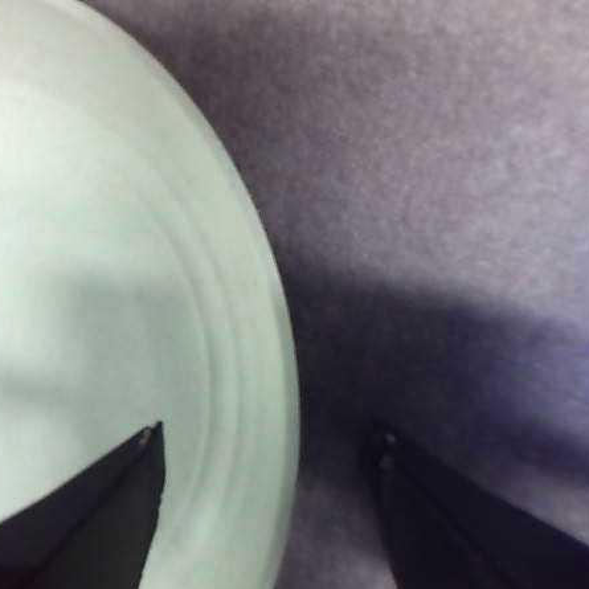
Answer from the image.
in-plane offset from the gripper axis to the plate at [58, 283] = left: 54 mm; up: 25 mm
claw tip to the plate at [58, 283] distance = 69 mm
